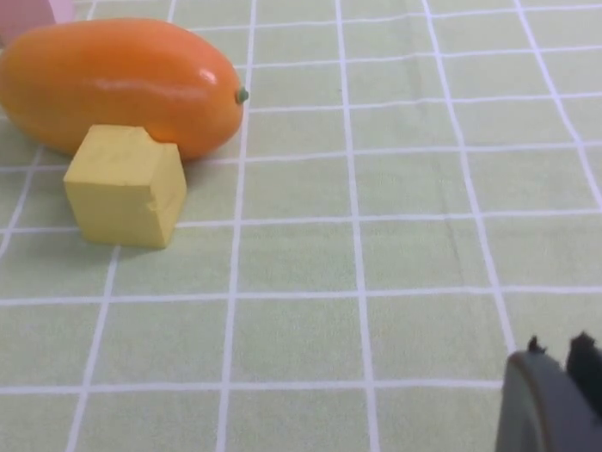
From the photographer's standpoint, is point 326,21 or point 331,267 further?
point 326,21

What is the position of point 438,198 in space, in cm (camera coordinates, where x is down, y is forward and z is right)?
(-1.1, 31.9, 5.5)

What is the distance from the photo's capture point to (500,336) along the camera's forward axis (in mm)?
266

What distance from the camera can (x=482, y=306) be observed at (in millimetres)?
275

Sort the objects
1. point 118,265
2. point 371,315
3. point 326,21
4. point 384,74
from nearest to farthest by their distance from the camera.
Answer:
point 371,315, point 118,265, point 384,74, point 326,21

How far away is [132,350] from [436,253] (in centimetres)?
11.7

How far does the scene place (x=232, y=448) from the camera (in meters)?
0.24

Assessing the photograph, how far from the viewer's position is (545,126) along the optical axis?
34.7 cm

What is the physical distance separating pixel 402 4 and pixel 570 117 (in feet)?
0.42

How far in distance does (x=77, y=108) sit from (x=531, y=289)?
0.19 metres

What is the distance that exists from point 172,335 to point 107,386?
2.9 centimetres

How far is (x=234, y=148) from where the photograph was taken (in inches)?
13.84

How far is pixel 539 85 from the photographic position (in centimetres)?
36.9

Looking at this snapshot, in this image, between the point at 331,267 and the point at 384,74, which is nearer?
the point at 331,267

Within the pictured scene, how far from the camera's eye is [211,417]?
24.9 centimetres

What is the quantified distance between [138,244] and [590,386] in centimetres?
22.9

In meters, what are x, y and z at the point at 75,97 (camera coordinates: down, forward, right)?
(-0.053, 0.315, -0.093)

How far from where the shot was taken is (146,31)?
317mm

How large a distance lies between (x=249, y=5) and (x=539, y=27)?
0.16 metres

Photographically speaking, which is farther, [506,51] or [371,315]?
[506,51]

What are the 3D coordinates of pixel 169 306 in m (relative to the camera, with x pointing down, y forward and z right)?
(0.030, 0.284, -0.048)

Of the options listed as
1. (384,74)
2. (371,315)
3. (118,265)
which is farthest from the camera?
(384,74)

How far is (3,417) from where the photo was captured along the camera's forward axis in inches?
10.04
